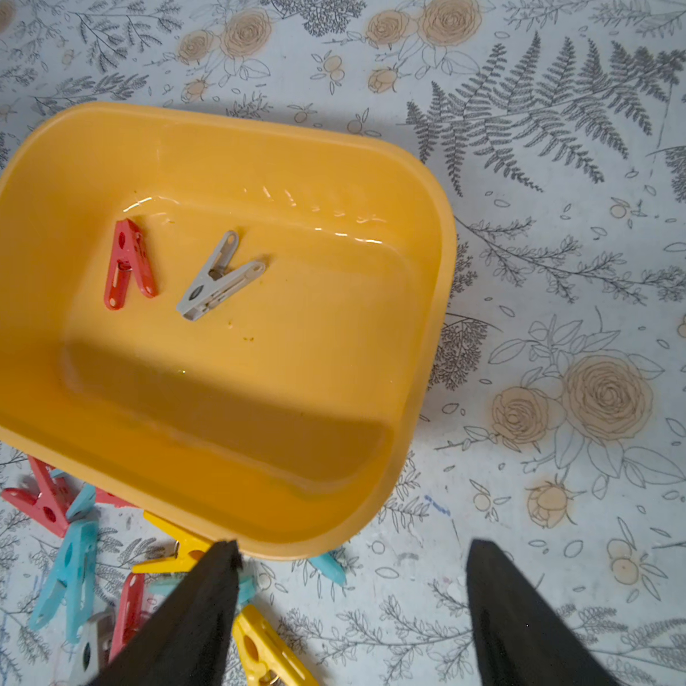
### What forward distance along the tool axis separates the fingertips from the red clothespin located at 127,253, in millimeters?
180 millimeters

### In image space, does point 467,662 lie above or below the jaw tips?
below

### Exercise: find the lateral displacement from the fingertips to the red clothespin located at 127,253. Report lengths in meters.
left 0.146 meters

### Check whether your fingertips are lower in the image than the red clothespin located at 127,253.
yes

